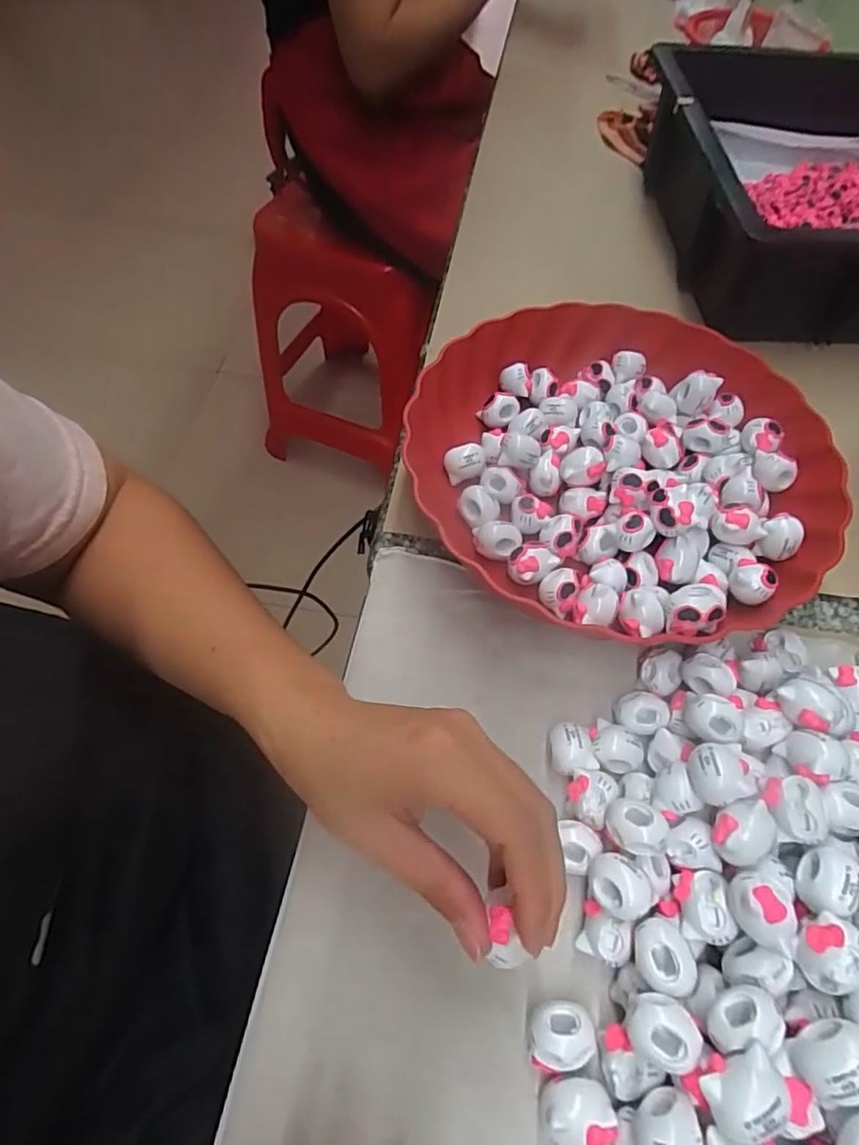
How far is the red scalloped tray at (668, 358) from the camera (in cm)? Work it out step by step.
Opposite edges: (403, 465), (847, 465)
Real span: about 26.9 cm
Span in the image = 847 - 403 = 444 px
Focal length: about 590 px
Depth = focal length * real span / span in the image = 590 * 26.9 / 444 = 35.7 cm
